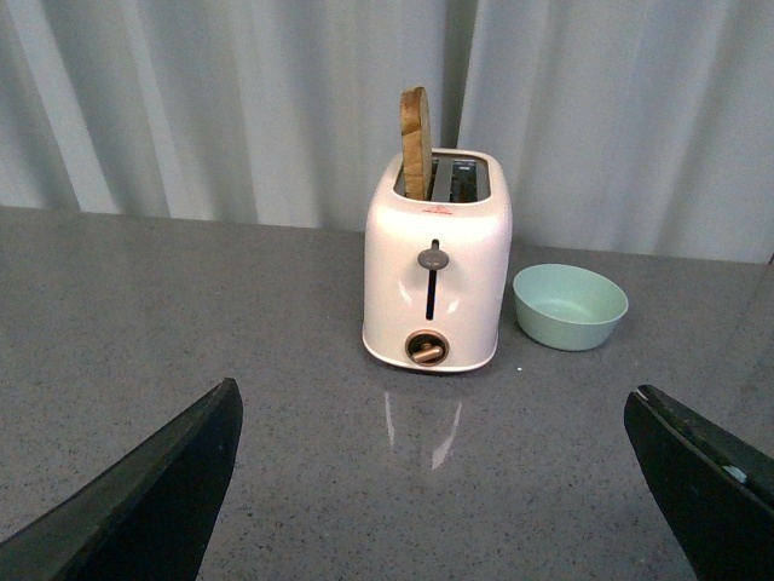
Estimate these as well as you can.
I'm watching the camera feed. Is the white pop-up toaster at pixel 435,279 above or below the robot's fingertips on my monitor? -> above
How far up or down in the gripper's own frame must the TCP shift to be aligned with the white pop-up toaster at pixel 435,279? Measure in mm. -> down: 112mm
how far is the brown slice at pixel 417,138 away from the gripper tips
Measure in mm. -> 355mm
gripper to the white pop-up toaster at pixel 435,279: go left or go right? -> right
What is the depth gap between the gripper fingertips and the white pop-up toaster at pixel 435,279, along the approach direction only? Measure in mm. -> 267mm
